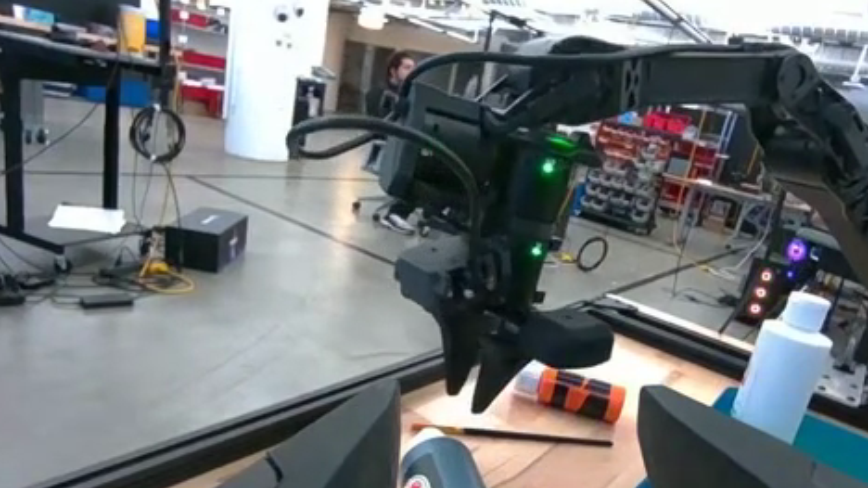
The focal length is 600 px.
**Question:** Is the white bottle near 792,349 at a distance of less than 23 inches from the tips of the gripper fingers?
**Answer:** yes

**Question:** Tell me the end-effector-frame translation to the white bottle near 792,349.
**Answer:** right 8.9 inches, down 4.9 inches, forward 11.9 inches

